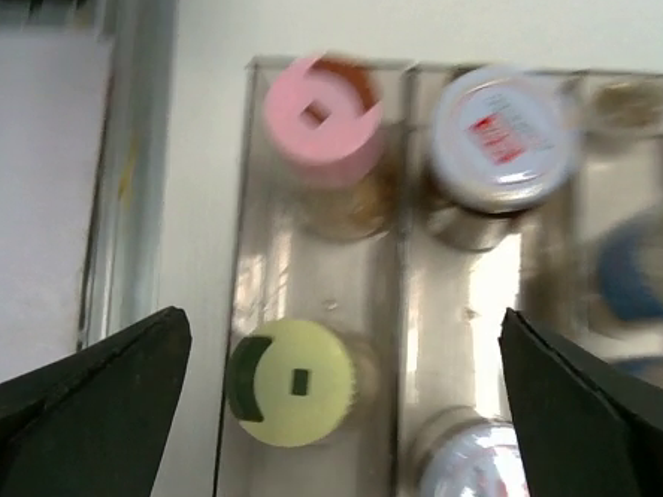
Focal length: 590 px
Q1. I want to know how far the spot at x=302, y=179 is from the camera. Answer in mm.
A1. Approx. 245 mm

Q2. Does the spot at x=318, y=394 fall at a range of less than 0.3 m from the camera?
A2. Yes

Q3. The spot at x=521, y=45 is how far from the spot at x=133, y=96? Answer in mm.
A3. Approx. 241 mm

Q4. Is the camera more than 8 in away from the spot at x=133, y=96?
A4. Yes

